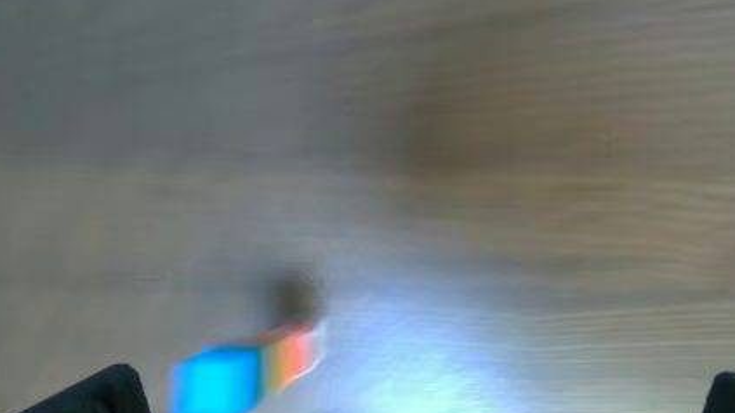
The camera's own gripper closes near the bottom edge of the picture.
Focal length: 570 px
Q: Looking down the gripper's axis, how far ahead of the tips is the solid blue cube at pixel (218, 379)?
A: 114 mm.
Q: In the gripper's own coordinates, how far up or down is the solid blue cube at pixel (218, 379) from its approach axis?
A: 104 mm down.
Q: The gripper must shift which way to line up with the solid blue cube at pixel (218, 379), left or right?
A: Left.
